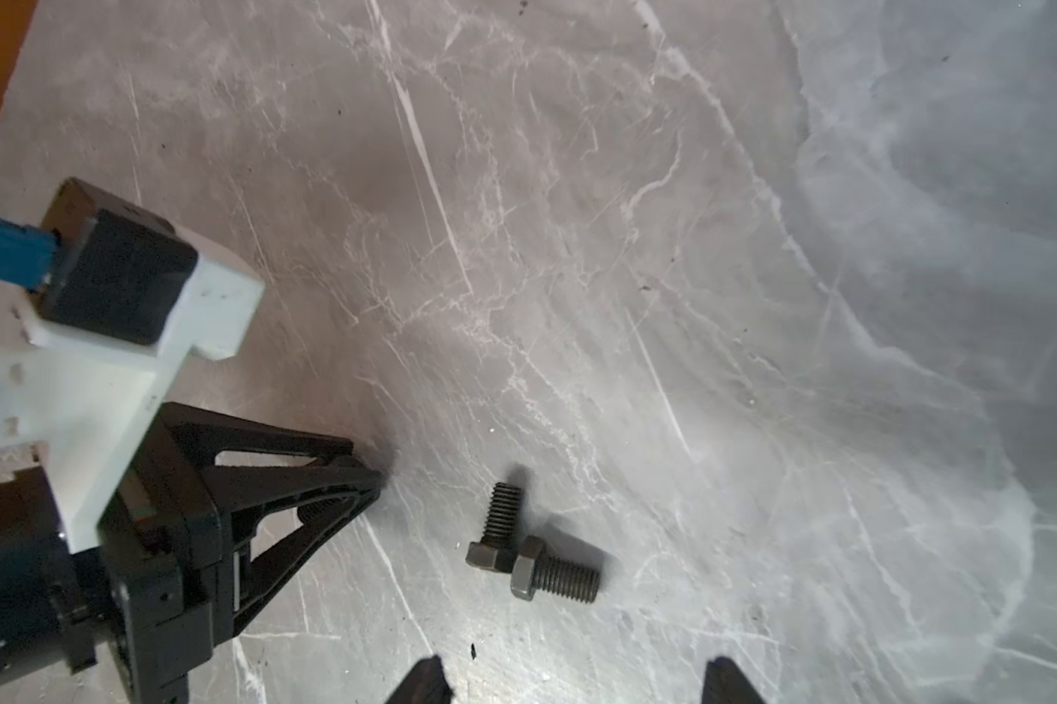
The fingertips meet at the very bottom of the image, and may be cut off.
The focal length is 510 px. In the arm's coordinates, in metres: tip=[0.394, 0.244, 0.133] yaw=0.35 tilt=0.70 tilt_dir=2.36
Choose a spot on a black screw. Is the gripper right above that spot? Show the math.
Black screw: pixel (487, 555)
Spot straight below the gripper: (667, 576)
Offset right in the image ≈ -0.069 m
Offset up in the image ≈ 0.008 m
Image right, in the arm's axes = (cos(yaw), sin(yaw)) = (cos(0.35), sin(0.35)) = (0.939, 0.343)
Image up, in the arm's axes = (-sin(yaw), cos(yaw)) = (-0.343, 0.939)
Move = offset right * image right + offset up * image up = -0.069 * (0.939, 0.343) + 0.008 * (-0.343, 0.939) = (-0.068, -0.016) m
Goal = tip + move = (0.394, 0.244) + (-0.068, -0.016) = (0.326, 0.228) m
Length of the move = sqrt((-0.068)^2 + (-0.016)^2) = 0.070 m
Lined up (within 0.02 m)? 0.070 >= 0.02, so no
